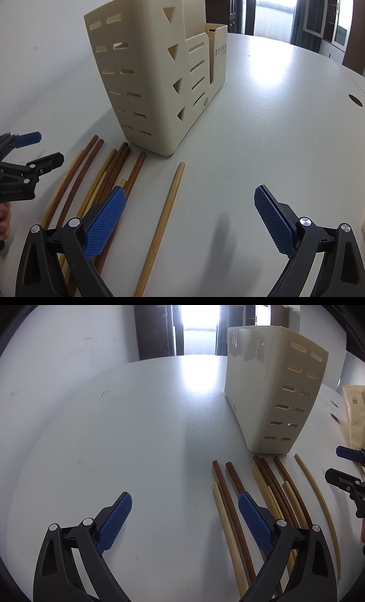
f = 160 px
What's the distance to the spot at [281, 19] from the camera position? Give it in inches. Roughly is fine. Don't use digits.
Sixty-five inches.

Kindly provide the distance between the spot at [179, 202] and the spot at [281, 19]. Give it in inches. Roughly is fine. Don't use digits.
One hundred twenty inches.

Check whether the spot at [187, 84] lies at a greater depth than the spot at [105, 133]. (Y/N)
N.

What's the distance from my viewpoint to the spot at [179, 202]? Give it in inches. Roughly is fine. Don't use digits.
Six inches.

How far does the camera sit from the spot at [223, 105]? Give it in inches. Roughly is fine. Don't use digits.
Nine inches.

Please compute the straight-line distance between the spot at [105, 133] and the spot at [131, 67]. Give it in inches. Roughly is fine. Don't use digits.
Six inches.

